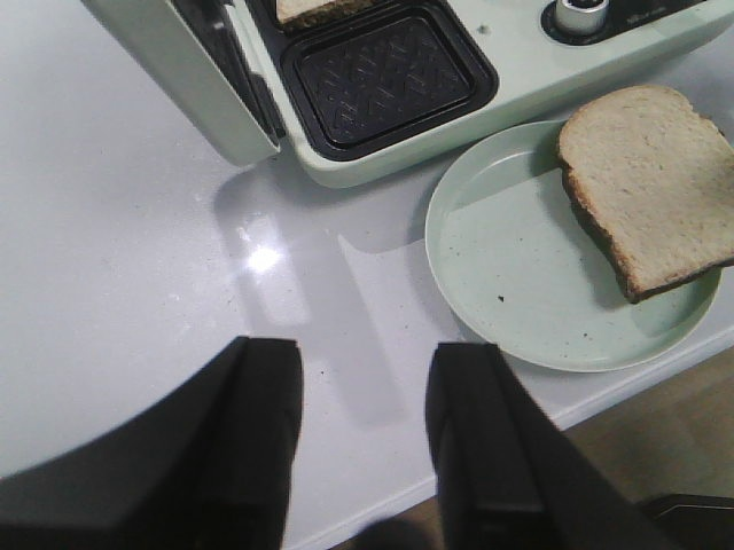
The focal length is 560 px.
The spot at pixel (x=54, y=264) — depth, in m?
About 0.428 m from the camera.

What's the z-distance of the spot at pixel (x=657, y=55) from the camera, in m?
I'd say 0.401 m.

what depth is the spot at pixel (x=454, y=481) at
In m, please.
Looks like 0.084 m.

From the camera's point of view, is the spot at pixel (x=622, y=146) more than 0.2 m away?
Yep

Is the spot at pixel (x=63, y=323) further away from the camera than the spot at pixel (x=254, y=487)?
Yep

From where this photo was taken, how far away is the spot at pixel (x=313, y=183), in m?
0.434 m or so.

